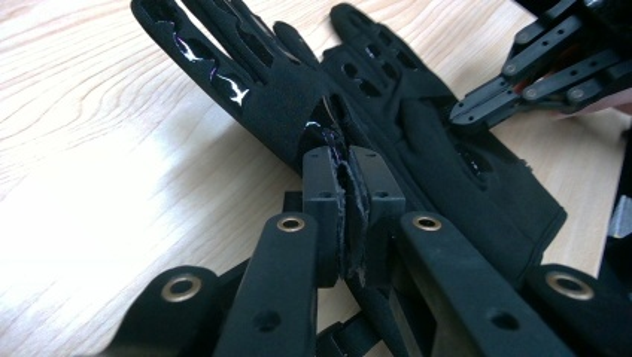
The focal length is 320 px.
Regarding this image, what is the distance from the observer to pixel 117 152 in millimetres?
159

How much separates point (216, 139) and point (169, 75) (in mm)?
52

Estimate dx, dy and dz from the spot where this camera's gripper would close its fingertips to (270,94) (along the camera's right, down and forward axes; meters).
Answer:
(-0.028, -0.035, 0.016)

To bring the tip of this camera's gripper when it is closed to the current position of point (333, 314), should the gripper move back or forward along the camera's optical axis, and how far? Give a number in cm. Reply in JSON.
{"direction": "forward", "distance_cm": 3.9}

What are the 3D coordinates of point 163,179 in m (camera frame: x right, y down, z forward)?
(-0.076, 0.000, 0.159)

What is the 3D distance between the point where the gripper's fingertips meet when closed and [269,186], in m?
0.07

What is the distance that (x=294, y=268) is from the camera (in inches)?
2.42

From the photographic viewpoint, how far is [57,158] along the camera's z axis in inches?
5.88

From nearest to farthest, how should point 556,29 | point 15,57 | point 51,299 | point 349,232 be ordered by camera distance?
point 349,232
point 51,299
point 15,57
point 556,29

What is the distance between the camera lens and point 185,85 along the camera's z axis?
7.47 inches

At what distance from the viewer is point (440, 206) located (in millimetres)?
198

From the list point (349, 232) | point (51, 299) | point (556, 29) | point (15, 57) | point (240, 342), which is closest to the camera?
point (240, 342)

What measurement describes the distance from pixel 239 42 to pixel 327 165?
2.64 inches

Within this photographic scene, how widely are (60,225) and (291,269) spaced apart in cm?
12.9

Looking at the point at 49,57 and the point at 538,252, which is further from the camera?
the point at 538,252

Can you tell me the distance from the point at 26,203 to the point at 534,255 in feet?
0.89

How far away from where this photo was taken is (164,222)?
5.91 inches

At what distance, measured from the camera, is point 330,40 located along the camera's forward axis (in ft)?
0.82

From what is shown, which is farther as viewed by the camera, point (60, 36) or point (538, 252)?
point (538, 252)

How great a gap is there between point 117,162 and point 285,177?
84 mm

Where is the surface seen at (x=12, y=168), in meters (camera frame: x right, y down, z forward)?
(-0.134, -0.004, 0.142)

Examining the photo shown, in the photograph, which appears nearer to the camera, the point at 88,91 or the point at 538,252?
the point at 88,91

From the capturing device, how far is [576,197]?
0.24 m

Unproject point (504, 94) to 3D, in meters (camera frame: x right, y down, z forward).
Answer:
(0.121, -0.054, 0.206)

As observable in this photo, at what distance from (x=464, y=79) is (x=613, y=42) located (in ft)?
0.34

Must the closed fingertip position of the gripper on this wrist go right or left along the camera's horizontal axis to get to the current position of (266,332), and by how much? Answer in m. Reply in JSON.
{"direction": "left", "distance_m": 0.017}

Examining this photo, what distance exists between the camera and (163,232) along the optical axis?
0.486 feet
